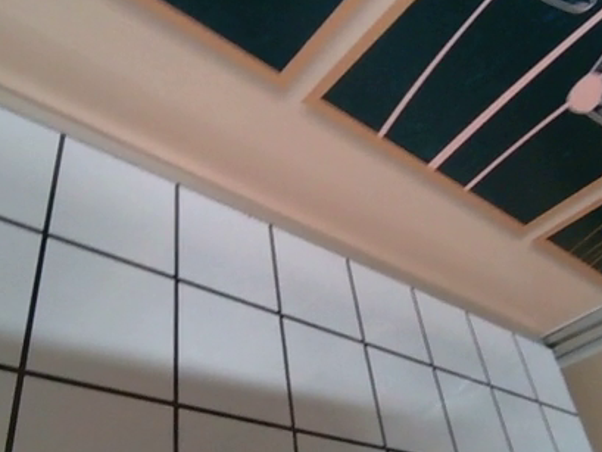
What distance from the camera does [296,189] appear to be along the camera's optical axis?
56.9cm

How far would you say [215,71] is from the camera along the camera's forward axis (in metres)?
0.462

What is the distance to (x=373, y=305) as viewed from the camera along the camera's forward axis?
1.916 ft

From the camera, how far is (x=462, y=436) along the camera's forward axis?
55.8cm

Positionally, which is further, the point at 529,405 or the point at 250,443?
the point at 529,405

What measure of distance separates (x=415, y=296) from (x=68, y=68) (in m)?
0.419

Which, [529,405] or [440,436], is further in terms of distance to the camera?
[529,405]

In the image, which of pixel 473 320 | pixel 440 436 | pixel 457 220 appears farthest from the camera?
pixel 473 320

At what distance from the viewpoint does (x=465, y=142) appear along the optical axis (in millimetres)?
557

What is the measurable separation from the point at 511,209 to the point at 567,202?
61 mm

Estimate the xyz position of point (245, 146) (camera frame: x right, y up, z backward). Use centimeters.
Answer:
(-5.0, 6.9, -52.1)

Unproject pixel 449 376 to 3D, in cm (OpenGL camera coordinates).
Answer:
(15.3, -15.6, -60.3)

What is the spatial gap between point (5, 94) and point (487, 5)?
1.187 feet

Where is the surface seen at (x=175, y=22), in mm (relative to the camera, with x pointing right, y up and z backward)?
(-91, 146, -427)

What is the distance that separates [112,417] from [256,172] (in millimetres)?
280

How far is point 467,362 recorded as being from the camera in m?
0.643

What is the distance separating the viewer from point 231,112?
0.492m

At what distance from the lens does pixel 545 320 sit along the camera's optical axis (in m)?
0.836

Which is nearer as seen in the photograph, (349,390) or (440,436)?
(349,390)

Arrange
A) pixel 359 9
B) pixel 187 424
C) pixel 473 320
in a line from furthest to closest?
pixel 473 320, pixel 359 9, pixel 187 424

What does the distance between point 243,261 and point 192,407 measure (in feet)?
0.495

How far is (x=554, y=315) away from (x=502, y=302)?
0.106 m

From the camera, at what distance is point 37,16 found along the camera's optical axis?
406 millimetres
